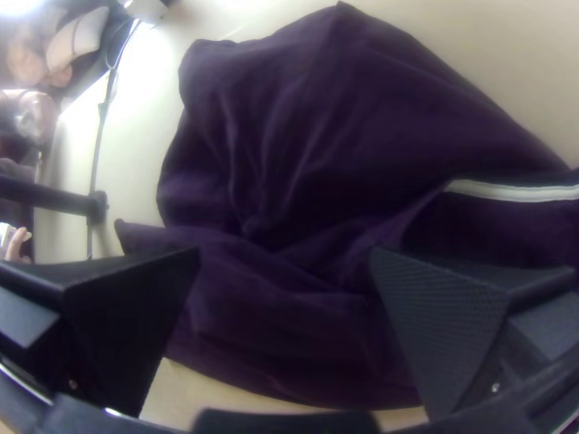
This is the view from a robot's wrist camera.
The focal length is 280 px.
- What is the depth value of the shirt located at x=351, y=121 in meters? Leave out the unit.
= 0.137
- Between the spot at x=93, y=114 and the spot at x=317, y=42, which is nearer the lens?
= spot at x=317, y=42
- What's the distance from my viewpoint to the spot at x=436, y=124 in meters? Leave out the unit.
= 0.120
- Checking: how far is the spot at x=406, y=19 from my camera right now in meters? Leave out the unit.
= 0.182
